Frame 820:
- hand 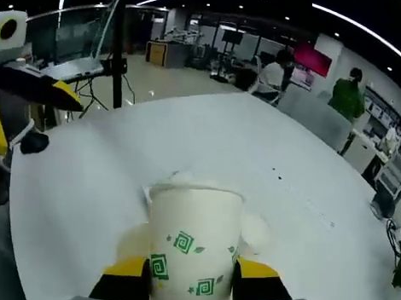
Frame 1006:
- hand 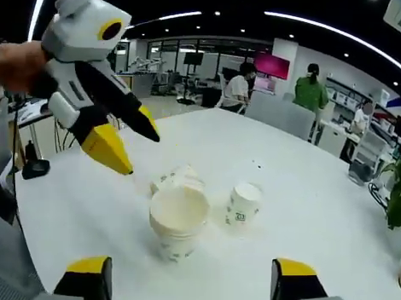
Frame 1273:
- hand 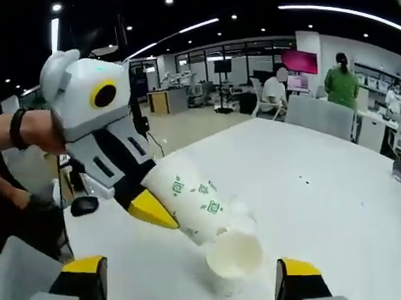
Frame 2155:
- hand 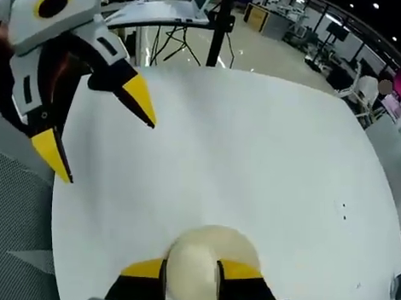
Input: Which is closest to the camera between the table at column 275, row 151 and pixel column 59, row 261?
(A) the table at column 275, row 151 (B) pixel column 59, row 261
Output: B
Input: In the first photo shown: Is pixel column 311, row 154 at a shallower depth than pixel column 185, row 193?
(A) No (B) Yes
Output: A
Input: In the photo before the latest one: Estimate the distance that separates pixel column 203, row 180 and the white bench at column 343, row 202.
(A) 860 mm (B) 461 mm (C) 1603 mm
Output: B
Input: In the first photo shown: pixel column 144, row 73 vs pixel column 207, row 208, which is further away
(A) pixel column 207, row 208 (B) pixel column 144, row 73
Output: B
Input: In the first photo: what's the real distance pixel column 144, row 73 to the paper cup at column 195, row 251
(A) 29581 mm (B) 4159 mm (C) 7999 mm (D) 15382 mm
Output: B
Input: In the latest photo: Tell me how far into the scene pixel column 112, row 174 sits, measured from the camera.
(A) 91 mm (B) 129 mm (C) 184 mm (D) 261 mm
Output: D
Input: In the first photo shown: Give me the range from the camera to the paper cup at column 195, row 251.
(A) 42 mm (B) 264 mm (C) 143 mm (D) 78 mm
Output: D
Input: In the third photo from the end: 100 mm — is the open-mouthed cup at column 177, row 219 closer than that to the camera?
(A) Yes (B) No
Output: B
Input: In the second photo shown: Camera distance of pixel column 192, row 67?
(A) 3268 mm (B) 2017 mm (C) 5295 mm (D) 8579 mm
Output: C
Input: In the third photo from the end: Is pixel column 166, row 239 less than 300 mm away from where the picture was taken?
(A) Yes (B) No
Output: A
